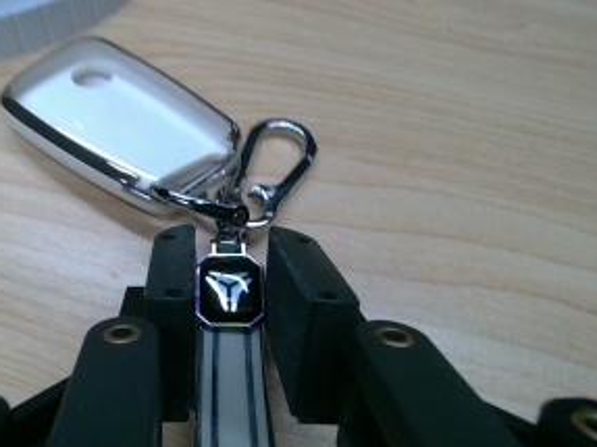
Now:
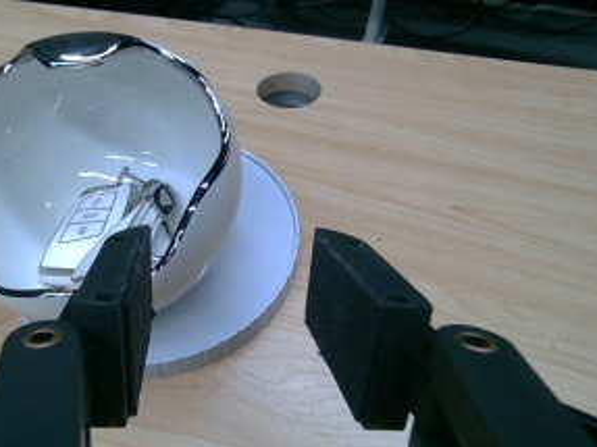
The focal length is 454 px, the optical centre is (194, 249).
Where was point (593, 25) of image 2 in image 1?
out of view
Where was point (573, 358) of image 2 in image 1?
[471, 39]
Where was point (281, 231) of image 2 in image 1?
out of view
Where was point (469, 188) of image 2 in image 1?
out of view
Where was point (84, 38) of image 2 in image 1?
out of view
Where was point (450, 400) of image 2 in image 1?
on the gripper
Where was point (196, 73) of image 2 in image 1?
out of view
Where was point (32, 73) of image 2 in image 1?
out of view
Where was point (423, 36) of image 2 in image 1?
out of view
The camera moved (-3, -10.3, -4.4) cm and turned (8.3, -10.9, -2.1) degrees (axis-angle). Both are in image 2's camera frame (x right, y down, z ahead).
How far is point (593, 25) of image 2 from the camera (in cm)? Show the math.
Same point in image 1: out of view, so can't triangulate
Depth by eye ≈ 149.5 cm
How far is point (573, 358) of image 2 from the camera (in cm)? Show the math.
Same point in image 1: (471, 39)
Lens distortion: small
Corrected for the turn = (471, 39) rotated by (-8.3, 10.9, 2.1) degrees = (593, 103)
Disparity in y = 103 − 358 = -255 px
Pixels from centre = 103 − 249 = -146 px
Depth = (focal length × move down − pixels from centre × move ahead) / disparity = (454 × (-10.3) − (-146) × (-4.4)) / (-255) = (-4676.2 − 642.4) / (-255) = -5318.6 / (-255) = 20.9 cm
